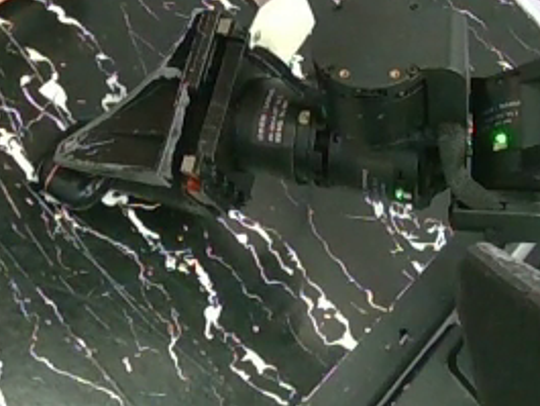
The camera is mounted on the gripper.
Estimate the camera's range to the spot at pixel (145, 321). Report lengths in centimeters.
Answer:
48.3 cm
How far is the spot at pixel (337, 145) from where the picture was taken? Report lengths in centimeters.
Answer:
41.4 cm
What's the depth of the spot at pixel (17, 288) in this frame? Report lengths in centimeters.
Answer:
45.7 cm
